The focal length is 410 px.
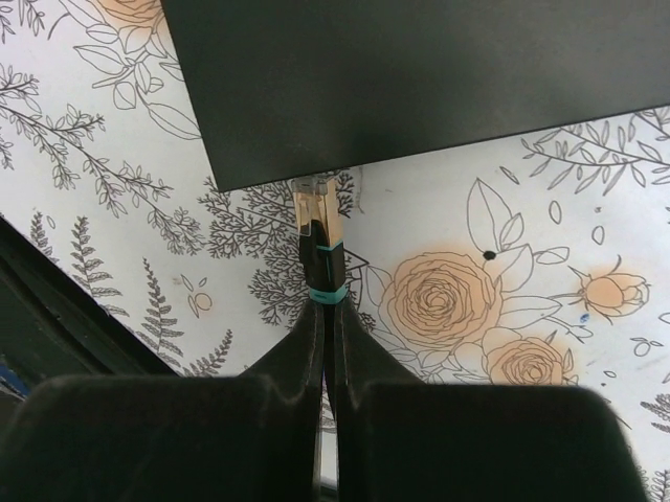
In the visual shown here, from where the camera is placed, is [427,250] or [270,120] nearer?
[270,120]

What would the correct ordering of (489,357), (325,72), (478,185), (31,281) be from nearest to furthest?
1. (325,72)
2. (478,185)
3. (489,357)
4. (31,281)

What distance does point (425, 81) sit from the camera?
91 millimetres

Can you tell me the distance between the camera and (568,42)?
8.4 cm

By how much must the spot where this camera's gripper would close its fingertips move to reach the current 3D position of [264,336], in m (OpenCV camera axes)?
(-0.027, 0.013, 0.014)

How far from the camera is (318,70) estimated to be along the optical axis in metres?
0.094

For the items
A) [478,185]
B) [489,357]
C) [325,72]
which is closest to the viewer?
[325,72]

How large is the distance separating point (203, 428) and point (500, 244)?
122 millimetres

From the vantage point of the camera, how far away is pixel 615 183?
0.400 feet

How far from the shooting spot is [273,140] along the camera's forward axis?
104 mm

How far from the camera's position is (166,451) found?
3.1 centimetres

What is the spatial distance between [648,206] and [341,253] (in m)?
0.094

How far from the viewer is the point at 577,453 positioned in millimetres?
31

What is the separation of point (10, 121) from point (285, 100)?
118 millimetres

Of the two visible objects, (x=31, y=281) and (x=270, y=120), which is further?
(x=31, y=281)

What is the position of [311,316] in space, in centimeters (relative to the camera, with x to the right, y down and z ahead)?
(-0.7, 1.8, 12.0)

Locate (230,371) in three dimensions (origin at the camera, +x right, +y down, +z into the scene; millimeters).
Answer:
(-44, 49, 173)

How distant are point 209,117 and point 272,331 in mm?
87

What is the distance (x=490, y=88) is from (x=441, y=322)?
8.4 centimetres

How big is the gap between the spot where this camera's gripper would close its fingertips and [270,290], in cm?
2.5

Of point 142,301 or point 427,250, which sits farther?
point 142,301

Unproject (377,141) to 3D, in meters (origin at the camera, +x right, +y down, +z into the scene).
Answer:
(0.010, -0.028, 0.099)

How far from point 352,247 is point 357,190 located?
20 millimetres

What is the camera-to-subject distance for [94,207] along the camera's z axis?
0.155 meters

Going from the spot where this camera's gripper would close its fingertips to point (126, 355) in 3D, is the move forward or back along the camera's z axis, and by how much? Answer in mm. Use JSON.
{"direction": "forward", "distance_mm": 31}

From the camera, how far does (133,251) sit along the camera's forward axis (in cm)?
16.0

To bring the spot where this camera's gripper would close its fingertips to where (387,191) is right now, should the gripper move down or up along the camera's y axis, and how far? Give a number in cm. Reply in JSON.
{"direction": "up", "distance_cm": 4.0}
